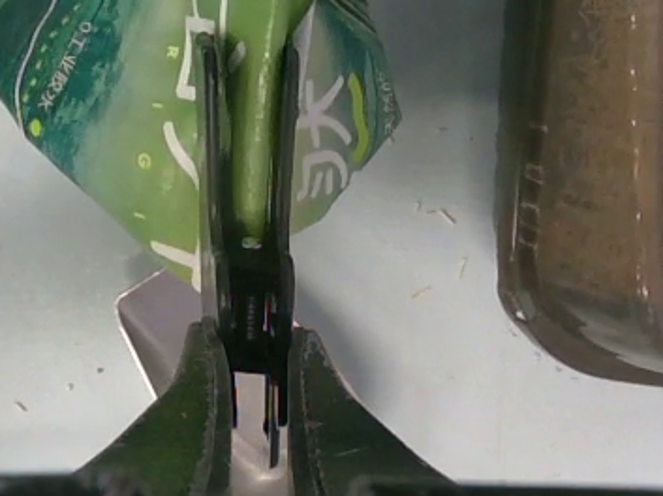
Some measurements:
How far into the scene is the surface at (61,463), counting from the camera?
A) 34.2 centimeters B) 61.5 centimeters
A) 34.2 centimeters
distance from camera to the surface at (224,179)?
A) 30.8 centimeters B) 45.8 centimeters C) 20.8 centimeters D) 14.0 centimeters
D) 14.0 centimeters
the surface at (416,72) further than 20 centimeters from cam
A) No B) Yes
B) Yes
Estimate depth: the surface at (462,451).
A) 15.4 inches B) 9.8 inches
A) 15.4 inches
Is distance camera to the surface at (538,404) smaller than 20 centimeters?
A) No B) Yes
A) No
